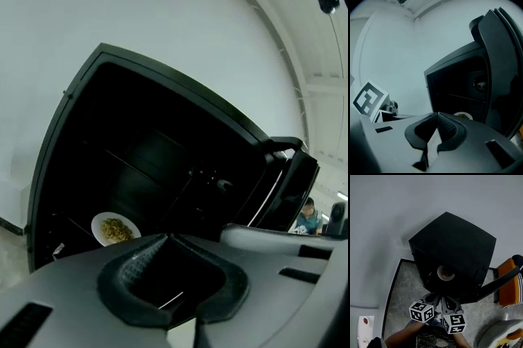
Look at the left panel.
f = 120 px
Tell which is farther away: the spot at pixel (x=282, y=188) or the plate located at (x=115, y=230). the plate located at (x=115, y=230)
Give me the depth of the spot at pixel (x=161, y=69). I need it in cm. 15.0 centimeters
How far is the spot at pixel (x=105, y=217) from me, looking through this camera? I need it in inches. 13.2 inches
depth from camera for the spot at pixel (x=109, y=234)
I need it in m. 0.292 meters
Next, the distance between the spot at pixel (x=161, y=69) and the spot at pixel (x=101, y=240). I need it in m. 0.377 meters
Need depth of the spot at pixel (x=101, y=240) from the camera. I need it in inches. 10.2 inches
